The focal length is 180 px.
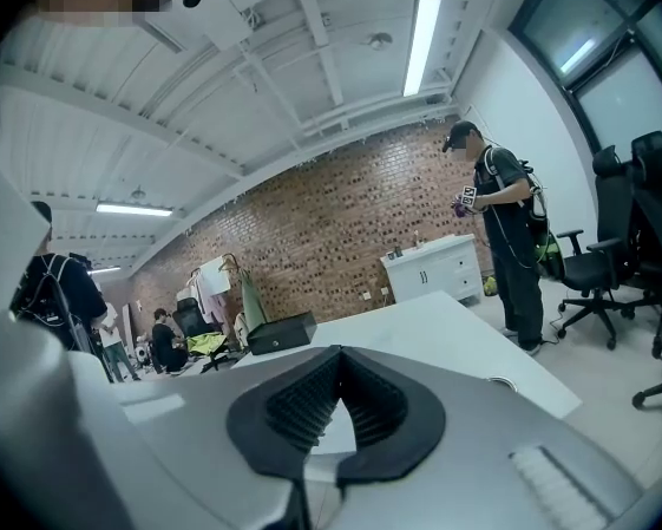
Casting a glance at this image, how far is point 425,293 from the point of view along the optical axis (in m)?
1.71

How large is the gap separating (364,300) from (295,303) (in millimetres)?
991

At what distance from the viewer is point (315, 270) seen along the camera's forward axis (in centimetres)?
243.5

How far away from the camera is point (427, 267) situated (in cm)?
168.2

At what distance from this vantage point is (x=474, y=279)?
1.57m

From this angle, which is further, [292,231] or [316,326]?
[292,231]

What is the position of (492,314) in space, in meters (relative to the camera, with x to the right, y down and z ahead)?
(1.521, 0.482, 1.295)

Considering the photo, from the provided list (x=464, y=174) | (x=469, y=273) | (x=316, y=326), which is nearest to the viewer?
(x=316, y=326)

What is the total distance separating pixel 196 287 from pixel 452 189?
3.71m

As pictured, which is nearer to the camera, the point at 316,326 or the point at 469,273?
the point at 316,326

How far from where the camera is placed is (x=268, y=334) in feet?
1.93

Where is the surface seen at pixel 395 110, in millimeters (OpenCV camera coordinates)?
(877, -2149, 1908)

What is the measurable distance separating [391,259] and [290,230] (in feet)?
4.60

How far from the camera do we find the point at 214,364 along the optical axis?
206.1 centimetres

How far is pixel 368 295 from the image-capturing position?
231.3 centimetres

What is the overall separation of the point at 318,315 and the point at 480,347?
7.772 ft

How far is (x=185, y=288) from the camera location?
9.406 feet

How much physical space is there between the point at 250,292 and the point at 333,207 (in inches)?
61.41

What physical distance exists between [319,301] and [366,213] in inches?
53.56

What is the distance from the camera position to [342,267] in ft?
7.68

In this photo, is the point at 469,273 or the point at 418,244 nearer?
the point at 469,273

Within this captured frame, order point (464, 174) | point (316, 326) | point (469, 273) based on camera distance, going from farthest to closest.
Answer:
point (464, 174) → point (469, 273) → point (316, 326)

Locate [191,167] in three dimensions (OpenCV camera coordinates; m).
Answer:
(-2.014, -1.384, 2.011)
